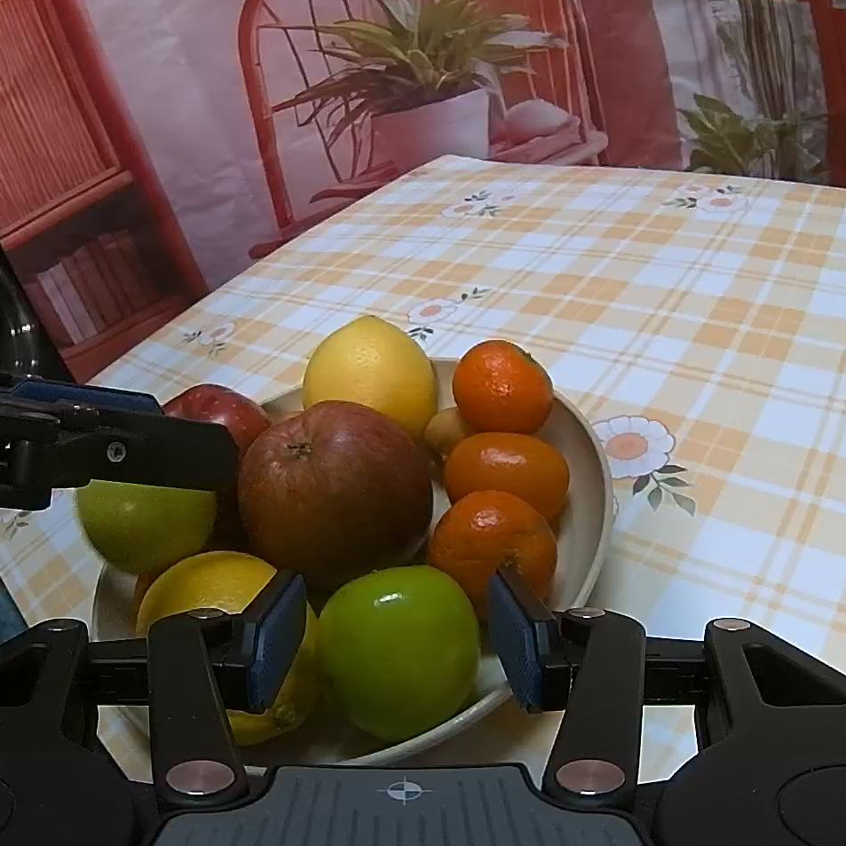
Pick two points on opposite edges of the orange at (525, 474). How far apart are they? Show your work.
Real size ≈ 4.2 cm
Edge pixels: (446, 460), (568, 483)
Size in the image = sqrt((568 - 446)^2 + (483 - 460)^2) = 124 px
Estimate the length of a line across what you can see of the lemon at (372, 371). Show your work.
Real size ≈ 5.3 cm
Edge pixels: (312, 354), (436, 389)
Size in the image = sqrt((436 - 312)^2 + (389 - 354)^2) = 129 px
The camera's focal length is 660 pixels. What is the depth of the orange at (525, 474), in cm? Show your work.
Depth = focal length * real size / size in the image = 660 * 4.2 / 124 = 22.4 cm
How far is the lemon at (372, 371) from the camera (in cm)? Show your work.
Depth = focal length * real size / size in the image = 660 * 5.3 / 129 = 27.1 cm
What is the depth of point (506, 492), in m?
0.211
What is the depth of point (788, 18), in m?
0.681
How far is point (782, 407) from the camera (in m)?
0.243
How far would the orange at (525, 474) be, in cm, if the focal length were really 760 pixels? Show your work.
Depth = focal length * real size / size in the image = 760 * 4.2 / 124 = 25.7 cm
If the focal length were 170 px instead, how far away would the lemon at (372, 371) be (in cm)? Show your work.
Depth = focal length * real size / size in the image = 170 * 5.3 / 129 = 7.0 cm
